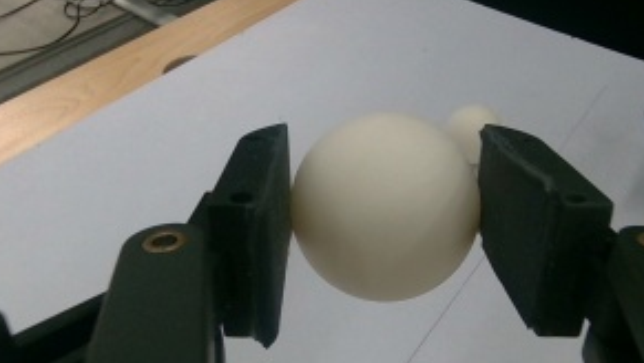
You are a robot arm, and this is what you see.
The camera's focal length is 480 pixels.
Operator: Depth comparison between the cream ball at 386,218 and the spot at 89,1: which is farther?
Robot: spot at 89,1
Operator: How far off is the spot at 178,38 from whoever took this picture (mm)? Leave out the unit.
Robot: 510
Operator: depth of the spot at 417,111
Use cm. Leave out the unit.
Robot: 38.0
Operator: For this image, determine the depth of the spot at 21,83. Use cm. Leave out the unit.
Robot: 167.3
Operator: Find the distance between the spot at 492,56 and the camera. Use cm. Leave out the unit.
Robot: 43.6
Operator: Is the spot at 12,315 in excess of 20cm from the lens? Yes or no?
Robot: yes
